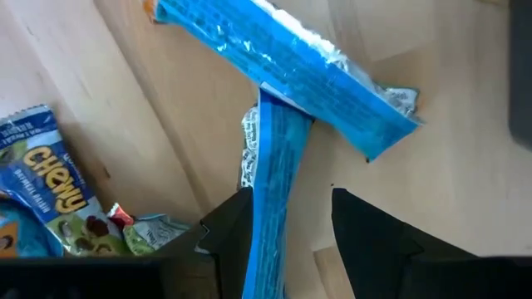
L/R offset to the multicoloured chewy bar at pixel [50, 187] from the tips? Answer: left 0.110 m
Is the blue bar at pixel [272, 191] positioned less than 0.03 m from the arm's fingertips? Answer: yes
